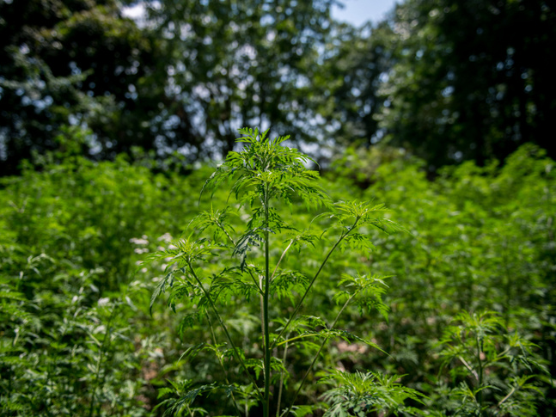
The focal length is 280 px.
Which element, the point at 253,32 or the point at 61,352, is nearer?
the point at 61,352

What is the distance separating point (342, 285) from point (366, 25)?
2458 cm

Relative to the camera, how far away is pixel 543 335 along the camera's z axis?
2326 millimetres

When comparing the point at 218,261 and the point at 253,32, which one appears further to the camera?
the point at 253,32

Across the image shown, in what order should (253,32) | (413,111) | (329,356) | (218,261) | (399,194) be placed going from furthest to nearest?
1. (413,111)
2. (253,32)
3. (399,194)
4. (218,261)
5. (329,356)

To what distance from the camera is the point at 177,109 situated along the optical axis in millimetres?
11843

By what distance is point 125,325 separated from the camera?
1766mm

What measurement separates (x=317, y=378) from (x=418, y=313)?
105cm

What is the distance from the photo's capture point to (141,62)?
39.6ft

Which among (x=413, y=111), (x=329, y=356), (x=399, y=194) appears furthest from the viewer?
(x=413, y=111)

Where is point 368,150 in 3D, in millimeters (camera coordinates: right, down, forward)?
(4167, -2675, 13289)

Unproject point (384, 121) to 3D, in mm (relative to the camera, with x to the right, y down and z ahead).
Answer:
(4921, -4029, 13302)

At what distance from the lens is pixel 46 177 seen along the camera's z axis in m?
3.61

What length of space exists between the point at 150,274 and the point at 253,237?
6.79 ft

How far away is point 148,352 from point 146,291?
0.51 metres

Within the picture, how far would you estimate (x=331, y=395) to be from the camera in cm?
109

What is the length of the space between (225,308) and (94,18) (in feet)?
42.2

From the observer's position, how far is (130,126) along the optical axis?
10.7 metres

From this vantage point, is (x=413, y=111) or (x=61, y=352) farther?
(x=413, y=111)

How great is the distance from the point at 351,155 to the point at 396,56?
12183mm

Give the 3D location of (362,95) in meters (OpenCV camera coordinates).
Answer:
(7.32, -9.92, 25.00)

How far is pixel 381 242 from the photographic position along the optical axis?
2650mm

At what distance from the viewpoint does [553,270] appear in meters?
2.59
